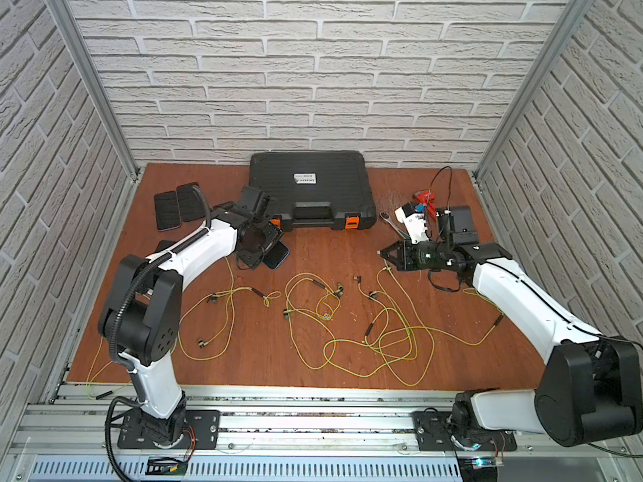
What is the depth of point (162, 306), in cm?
48.2
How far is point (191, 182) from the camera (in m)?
1.192
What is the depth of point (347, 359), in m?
0.856
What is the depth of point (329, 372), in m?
0.836
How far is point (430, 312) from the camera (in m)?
0.925
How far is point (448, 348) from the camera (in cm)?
87.1
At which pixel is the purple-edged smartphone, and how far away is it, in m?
(167, 211), 1.112 m
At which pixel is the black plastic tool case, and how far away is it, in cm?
(317, 189), 110.7 cm
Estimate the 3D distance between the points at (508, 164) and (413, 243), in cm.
58.6
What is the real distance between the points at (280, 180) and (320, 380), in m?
0.559
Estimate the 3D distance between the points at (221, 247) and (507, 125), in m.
0.945
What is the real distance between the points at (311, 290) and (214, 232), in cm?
41.8
